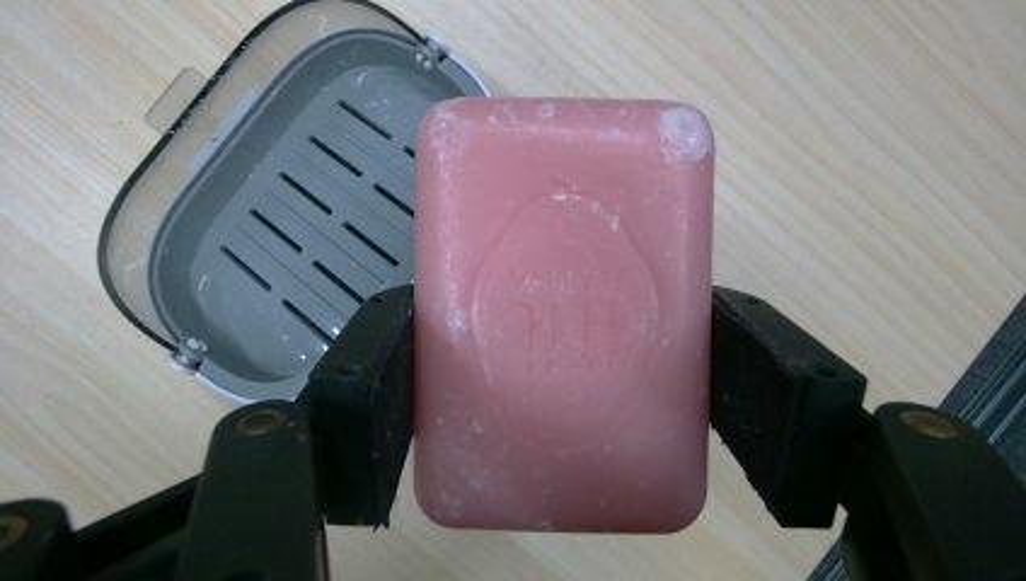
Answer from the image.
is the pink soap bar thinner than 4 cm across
no
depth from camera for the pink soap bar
about 8.7 cm
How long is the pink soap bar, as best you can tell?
about 7.1 cm
